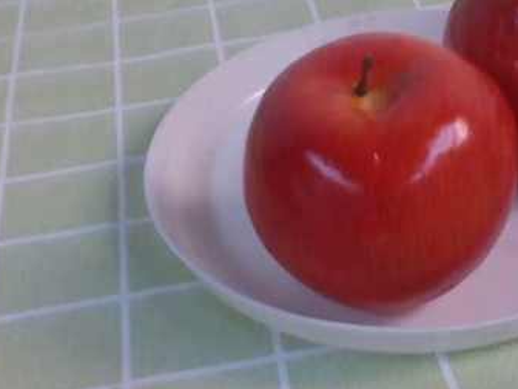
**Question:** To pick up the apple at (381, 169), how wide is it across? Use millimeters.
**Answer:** 78 millimeters.

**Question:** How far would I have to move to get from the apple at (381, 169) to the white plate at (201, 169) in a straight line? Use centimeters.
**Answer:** 13 centimeters.

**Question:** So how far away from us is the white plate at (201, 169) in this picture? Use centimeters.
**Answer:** 36 centimeters.

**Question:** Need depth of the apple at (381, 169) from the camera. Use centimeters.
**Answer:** 24 centimeters.

